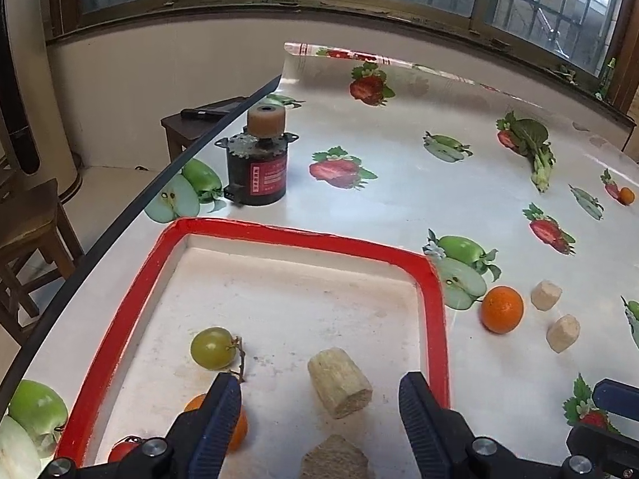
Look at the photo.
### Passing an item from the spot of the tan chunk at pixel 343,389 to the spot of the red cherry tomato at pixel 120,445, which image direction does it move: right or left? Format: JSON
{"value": "left"}

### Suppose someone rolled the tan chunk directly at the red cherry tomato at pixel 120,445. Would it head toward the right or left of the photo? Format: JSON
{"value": "left"}

